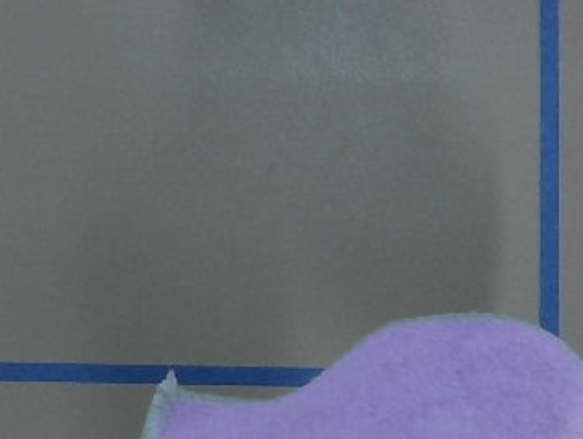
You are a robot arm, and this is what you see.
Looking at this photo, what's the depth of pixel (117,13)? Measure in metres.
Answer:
0.48 metres
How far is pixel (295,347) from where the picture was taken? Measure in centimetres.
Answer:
45 centimetres
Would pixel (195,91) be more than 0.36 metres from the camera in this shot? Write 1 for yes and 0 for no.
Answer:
1
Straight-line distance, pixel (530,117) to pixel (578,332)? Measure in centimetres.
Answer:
12 centimetres
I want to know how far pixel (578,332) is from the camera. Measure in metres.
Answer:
0.44 metres
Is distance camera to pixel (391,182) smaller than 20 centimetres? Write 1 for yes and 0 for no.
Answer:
0
